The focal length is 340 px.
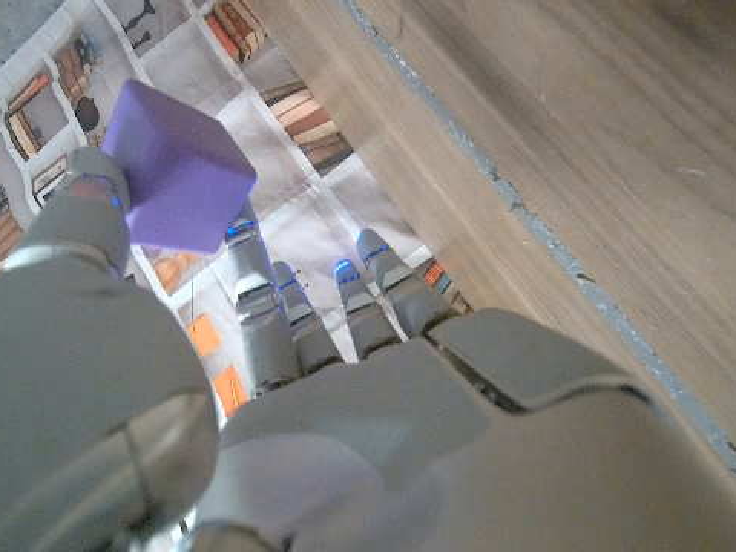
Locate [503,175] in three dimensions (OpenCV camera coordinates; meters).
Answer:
(0.088, -0.061, 0.246)

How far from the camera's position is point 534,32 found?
0.163 metres

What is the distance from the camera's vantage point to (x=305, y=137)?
1.847ft

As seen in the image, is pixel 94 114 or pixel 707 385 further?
pixel 94 114

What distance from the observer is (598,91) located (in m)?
0.155

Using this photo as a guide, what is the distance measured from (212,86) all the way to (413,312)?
2.103 feet

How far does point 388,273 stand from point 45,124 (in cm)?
85.2

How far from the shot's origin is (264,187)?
21.64 inches

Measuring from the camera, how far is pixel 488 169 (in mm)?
257

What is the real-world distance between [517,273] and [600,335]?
74 millimetres

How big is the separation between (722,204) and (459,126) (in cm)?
14.7

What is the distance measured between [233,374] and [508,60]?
47.0 cm

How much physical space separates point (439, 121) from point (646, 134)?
0.485 feet

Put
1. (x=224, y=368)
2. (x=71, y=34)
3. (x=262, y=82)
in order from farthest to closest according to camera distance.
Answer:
(x=71, y=34)
(x=262, y=82)
(x=224, y=368)

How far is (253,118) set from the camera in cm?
57.3

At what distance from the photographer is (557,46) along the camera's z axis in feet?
0.518

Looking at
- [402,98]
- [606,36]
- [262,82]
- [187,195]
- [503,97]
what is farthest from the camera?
[262,82]

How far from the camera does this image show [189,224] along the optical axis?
0.123 m

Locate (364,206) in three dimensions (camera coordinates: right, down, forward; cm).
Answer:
(-1.0, -9.8, 53.5)

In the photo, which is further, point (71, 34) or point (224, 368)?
point (71, 34)

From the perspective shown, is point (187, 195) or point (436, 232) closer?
point (187, 195)

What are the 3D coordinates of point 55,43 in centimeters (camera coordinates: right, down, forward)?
(-66.2, -45.4, 64.9)

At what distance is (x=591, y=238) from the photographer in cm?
21.1
